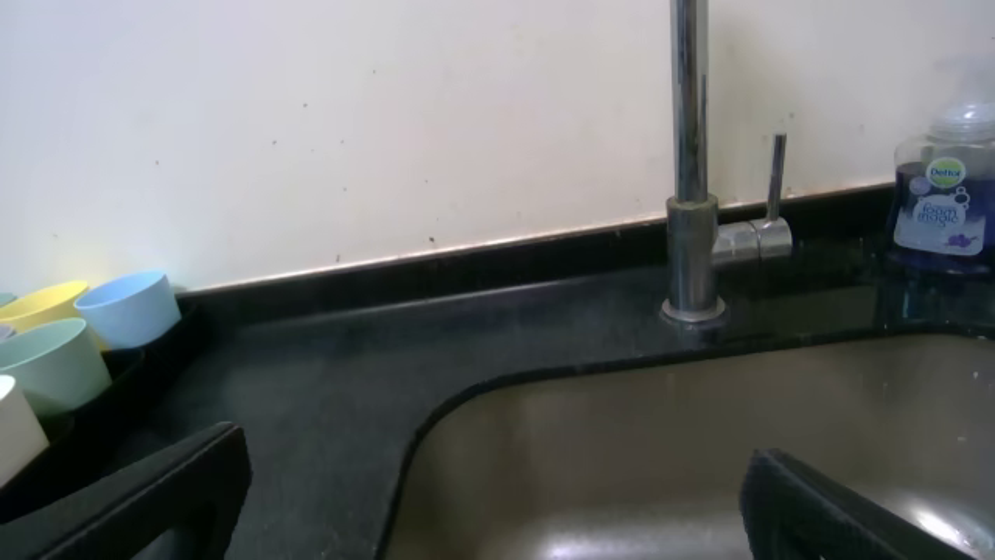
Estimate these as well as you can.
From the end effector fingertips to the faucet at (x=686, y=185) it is 312 mm.
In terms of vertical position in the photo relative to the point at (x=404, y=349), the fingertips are further down.
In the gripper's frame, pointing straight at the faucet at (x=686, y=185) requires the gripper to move down.
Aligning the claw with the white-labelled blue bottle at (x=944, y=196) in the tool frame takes 328 mm to the right and 47 mm down.
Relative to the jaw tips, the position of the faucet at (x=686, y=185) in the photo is higher.
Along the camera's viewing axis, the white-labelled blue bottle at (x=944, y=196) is 376 mm out.
